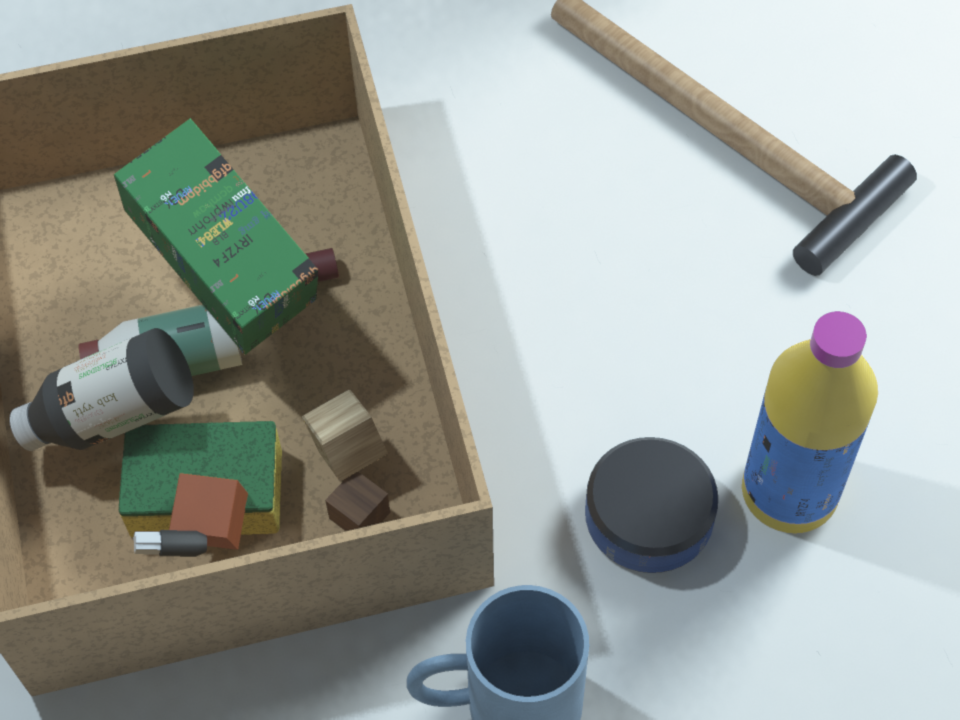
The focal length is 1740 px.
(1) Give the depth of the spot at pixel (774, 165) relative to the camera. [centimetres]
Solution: 126.7 cm
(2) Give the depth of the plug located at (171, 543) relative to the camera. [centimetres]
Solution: 105.4 cm
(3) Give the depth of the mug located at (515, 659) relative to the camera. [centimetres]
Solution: 109.8 cm
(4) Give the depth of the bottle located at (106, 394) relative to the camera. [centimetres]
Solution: 109.9 cm
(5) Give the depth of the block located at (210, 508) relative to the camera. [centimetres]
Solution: 107.6 cm
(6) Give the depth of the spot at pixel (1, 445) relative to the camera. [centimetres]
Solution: 115.5 cm
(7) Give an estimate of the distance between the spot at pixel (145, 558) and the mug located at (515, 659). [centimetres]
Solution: 25.1 cm
